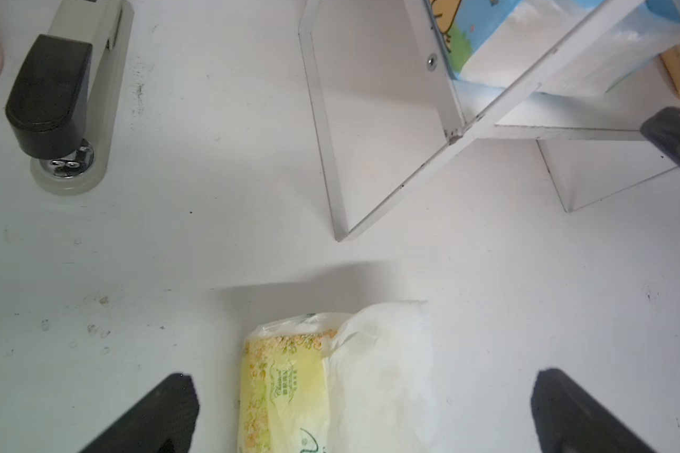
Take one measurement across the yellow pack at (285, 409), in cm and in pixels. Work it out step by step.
Actual size ~ 4.8 cm
Endpoints: (239, 404), (328, 414)
Size in the image = sqrt((328 - 239)**2 + (414 - 404)**2) = 90 px
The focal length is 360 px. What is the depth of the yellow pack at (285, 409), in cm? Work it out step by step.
Distance from the camera = focal length * actual size / size in the image = 360 * 4.8 / 90 = 19.2 cm
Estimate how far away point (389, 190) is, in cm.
32.1
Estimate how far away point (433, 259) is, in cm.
31.2
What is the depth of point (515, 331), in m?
0.318
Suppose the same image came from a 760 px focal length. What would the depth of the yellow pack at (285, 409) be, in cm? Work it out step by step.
Distance from the camera = focal length * actual size / size in the image = 760 * 4.8 / 90 = 40.5 cm
